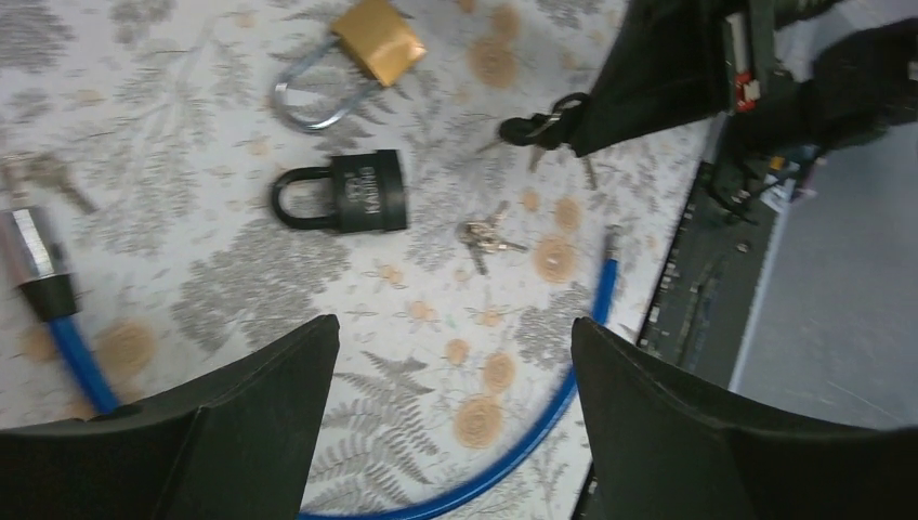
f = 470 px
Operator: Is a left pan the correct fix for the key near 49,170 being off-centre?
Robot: yes
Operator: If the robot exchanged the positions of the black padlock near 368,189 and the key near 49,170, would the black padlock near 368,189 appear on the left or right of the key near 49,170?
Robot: left
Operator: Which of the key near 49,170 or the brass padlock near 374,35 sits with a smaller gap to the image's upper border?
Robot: the brass padlock
